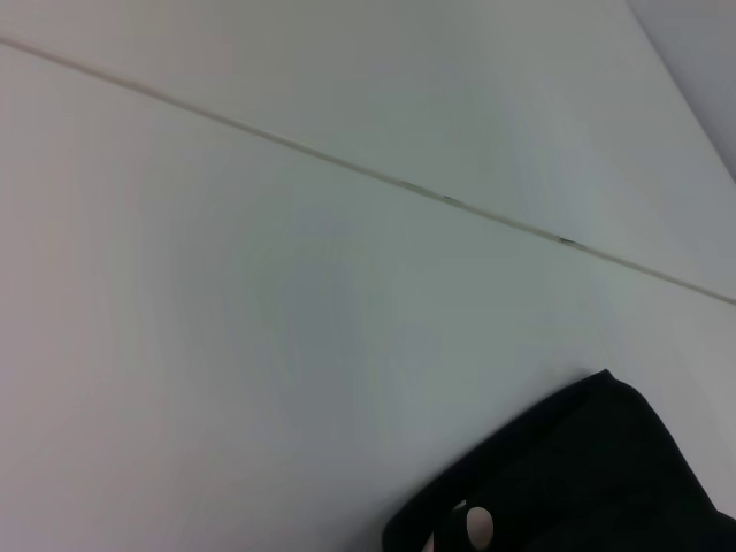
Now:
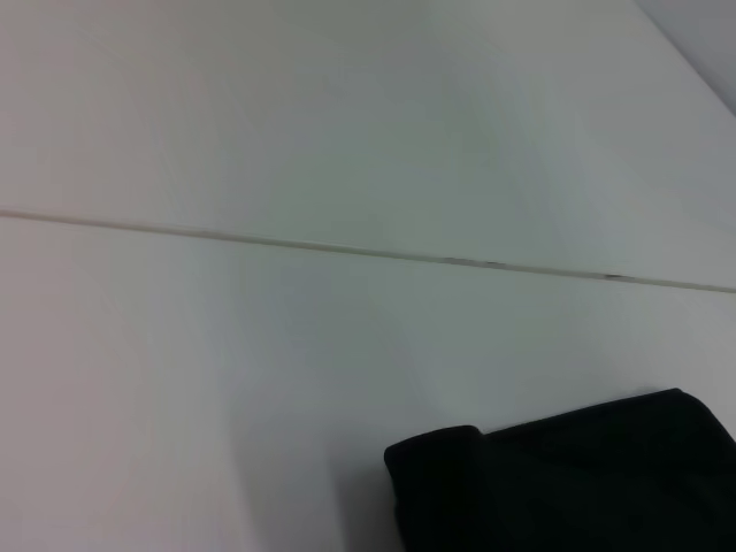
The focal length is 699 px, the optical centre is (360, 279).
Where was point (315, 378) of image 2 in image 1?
[239, 270]
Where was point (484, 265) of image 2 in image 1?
[441, 198]
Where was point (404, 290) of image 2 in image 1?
[352, 203]
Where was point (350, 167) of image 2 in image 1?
[313, 64]
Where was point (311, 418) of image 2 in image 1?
[226, 309]
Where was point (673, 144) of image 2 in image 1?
[640, 133]
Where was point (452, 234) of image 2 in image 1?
[412, 159]
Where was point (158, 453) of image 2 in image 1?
[33, 308]
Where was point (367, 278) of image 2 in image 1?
[314, 181]
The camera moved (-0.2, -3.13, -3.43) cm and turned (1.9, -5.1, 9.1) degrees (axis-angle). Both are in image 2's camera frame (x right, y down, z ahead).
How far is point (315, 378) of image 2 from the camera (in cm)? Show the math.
Same point in image 1: (239, 270)
Lens distortion: small
Without the rotation = (239, 270) rotated by (-1.9, 5.1, -9.1) degrees = (304, 307)
Disparity in y = 307 - 378 = -71 px
Pixels from centre = 307 - 279 = 28 px
Depth = (focal length * move down - pixels from centre * move ahead) / disparity = (699 * (-3.13) - 28 * (-3.43)) / (-71) = (-2187.87 - (-96.04)) / (-71) = -2091.83 / (-71) = 29.5 cm
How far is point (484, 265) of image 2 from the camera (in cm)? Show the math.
Same point in image 1: (441, 198)
Lens distortion: small
Without the rotation = (441, 198) rotated by (-1.9, 5.1, -9.1) degrees = (492, 204)
Disparity in y = 204 - 265 = -61 px
Pixels from centre = 204 - 279 = -75 px
Depth = (focal length * move down - pixels from centre * move ahead) / disparity = (699 * (-3.13) - (-75) * (-3.43)) / (-61) = (-2187.87 - 257.25) / (-61) = -2445.12 / (-61) = 40.1 cm
